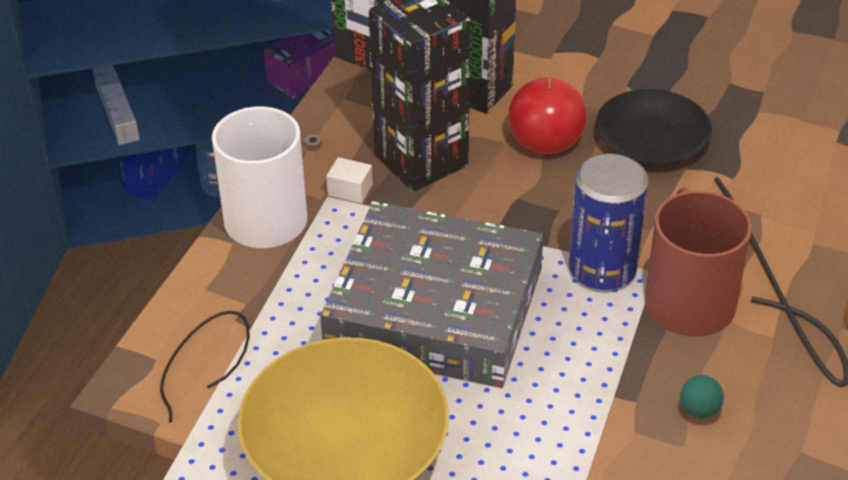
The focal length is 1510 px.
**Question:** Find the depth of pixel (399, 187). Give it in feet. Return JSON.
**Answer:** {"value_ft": 5.1}

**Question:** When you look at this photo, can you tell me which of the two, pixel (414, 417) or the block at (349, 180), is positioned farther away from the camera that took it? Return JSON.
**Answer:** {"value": "block at (349, 180)"}

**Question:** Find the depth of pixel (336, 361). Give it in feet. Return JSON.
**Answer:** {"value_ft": 4.4}

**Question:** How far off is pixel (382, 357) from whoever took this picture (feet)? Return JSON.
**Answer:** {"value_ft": 4.4}

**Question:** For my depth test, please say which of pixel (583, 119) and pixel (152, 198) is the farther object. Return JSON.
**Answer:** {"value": "pixel (152, 198)"}

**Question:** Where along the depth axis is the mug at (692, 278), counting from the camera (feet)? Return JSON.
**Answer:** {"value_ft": 4.4}

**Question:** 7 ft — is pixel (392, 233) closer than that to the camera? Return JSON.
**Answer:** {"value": true}

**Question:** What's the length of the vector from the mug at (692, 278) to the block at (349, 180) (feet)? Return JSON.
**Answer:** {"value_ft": 1.2}

